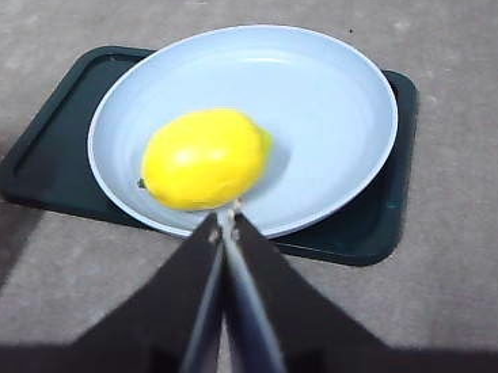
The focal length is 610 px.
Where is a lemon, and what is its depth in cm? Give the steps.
Pixel: (206, 156)
Edge pixels: (143, 159), (266, 159)
Apparent size = 266 - 143 = 123 px
True size ~ 7.1 cm
Depth = focal length * true size / apparent size = 610 * 7.1 / 123 = 35.2 cm
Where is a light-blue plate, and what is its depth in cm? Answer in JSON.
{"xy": [324, 102], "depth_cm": 41.9}
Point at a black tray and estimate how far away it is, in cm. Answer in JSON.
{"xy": [44, 172], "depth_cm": 41.7}
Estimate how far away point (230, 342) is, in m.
0.120
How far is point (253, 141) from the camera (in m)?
0.348
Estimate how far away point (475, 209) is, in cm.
35.6
